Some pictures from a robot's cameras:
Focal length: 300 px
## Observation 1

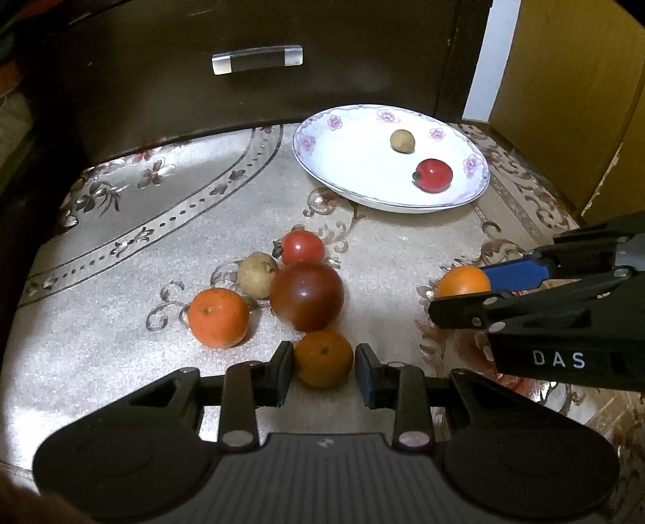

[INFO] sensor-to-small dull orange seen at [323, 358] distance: 13.6 cm
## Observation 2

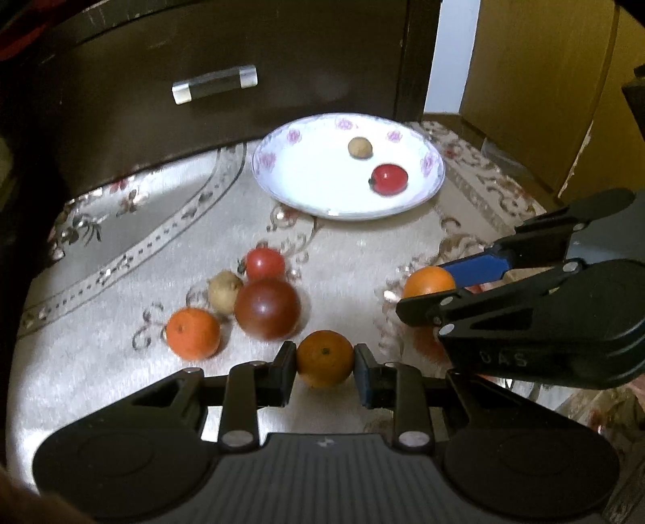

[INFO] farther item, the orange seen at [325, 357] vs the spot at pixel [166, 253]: the spot at pixel [166, 253]
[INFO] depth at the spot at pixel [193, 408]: 7.6 cm
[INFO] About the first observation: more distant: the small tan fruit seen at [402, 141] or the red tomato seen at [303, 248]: the small tan fruit
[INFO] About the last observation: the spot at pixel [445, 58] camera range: 64.2 cm
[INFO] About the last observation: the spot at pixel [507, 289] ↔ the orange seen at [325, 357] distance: 8.5 cm
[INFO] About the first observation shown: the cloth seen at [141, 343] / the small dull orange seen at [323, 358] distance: 11.9 cm
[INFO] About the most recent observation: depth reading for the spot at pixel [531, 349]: 7.1 cm
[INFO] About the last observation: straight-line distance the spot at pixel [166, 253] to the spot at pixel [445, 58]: 88.8 cm
